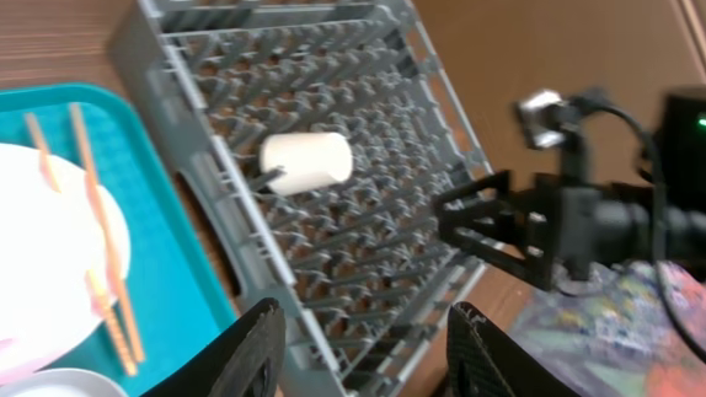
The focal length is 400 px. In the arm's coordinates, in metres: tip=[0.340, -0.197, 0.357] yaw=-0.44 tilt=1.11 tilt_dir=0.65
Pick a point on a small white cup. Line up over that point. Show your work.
Small white cup: pixel (313, 155)
Spot straight below the gripper: (71, 354)
Offset right in the picture ≈ 0.150 m
Offset up in the picture ≈ 0.207 m
Picture right, in the arm's axes = (cos(yaw), sin(yaw)) = (cos(-0.44), sin(-0.44)) = (0.905, -0.426)
Picture up, in the arm's axes = (-sin(yaw), cos(yaw)) = (0.426, 0.905)
Move = offset right × picture right + offset up × picture up = 0.150 × (0.905, -0.426) + 0.207 × (0.426, 0.905) = (0.224, 0.123) m
Goal = tip + move = (0.340, -0.197) + (0.224, 0.123) = (0.564, -0.074) m
Distance to move = √(0.224² + 0.123²) = 0.256 m
Lined up before moving (within 0.02 m)? 0.256 ≥ 0.02, so no
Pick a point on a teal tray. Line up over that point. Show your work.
Teal tray: pixel (178, 299)
Spot straight below the gripper: (71, 354)
Offset right in the picture ≈ 0.077 m
Offset up in the picture ≈ 0.055 m
Picture right, in the arm's axes = (cos(yaw), sin(yaw)) = (cos(-0.44), sin(-0.44)) = (0.905, -0.426)
Picture up, in the arm's axes = (-sin(yaw), cos(yaw)) = (0.426, 0.905)
Move = offset right × picture right + offset up × picture up = 0.077 × (0.905, -0.426) + 0.055 × (0.426, 0.905) = (0.093, 0.017) m
Goal = tip + move = (0.340, -0.197) + (0.093, 0.017) = (0.433, -0.180) m
Distance to move = √(0.093² + 0.017²) = 0.095 m
Lined up before moving (within 0.02 m)? 0.095 ≥ 0.02, so no
